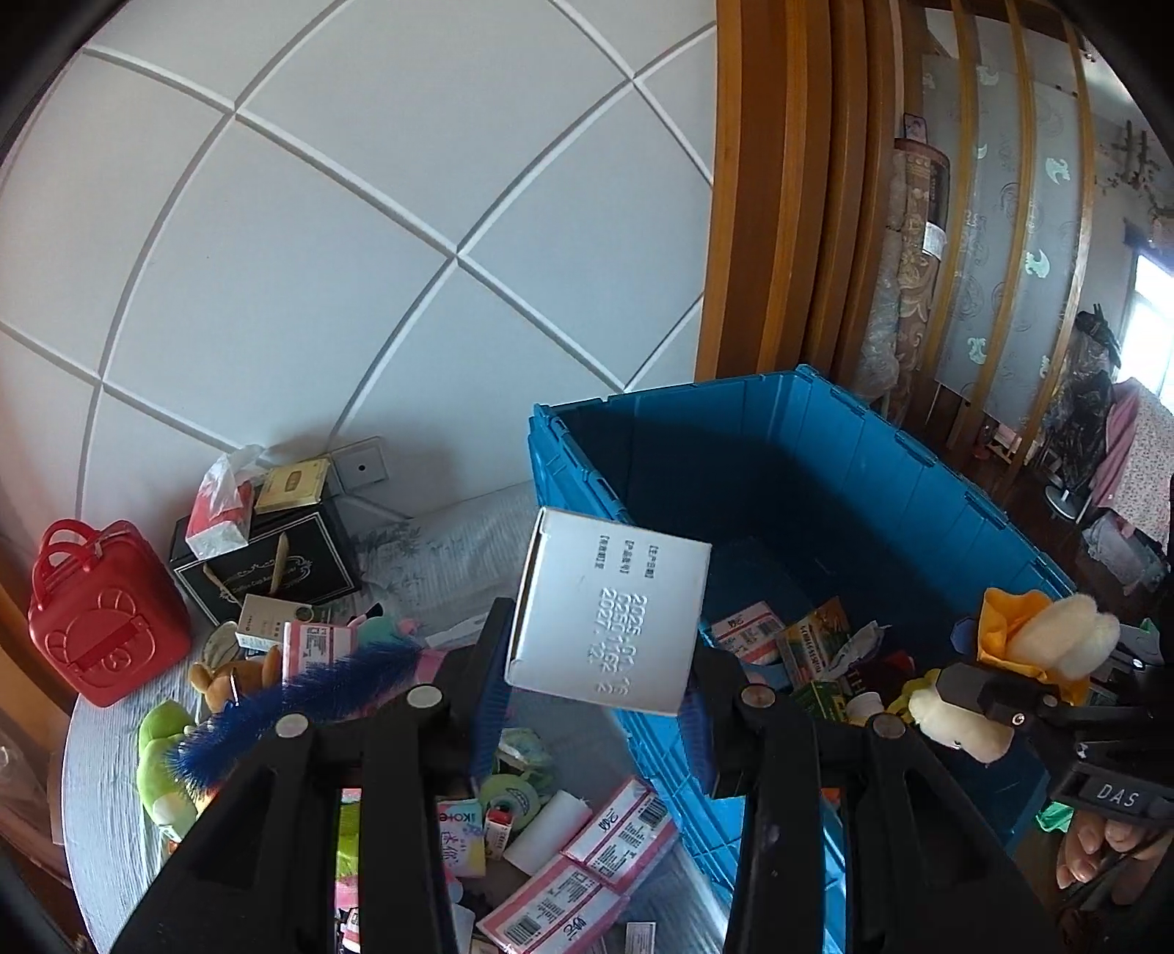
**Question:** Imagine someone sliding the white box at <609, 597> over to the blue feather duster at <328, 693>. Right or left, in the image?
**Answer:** left

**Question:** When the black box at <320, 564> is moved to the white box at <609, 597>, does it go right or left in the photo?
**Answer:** right

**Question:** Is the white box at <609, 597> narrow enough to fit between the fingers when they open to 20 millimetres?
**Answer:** nope

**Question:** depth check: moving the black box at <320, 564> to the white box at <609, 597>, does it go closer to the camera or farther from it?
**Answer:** closer

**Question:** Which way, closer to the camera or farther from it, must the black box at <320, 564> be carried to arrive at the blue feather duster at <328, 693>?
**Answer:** closer

